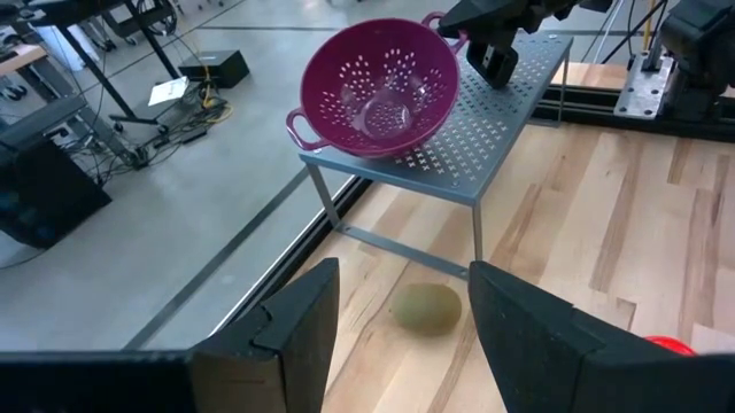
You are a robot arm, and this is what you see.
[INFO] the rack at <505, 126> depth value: 0.38 m
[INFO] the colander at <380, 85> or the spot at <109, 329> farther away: the spot at <109, 329>
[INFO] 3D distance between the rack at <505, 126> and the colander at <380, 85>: 0.14 m
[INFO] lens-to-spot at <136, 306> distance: 1.69 m
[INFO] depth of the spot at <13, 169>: 1.94 m
